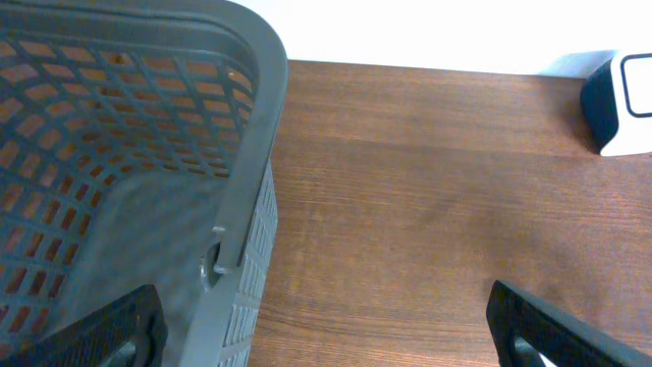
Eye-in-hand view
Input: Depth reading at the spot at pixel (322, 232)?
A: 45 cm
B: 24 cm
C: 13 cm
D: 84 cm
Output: A
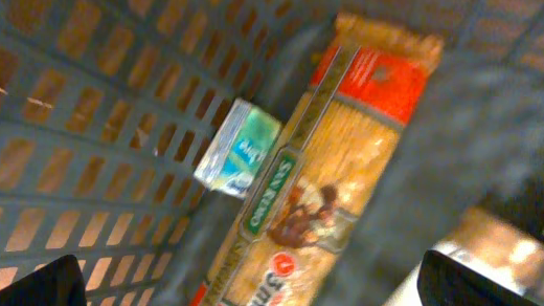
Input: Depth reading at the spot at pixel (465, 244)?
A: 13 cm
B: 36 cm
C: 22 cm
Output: C
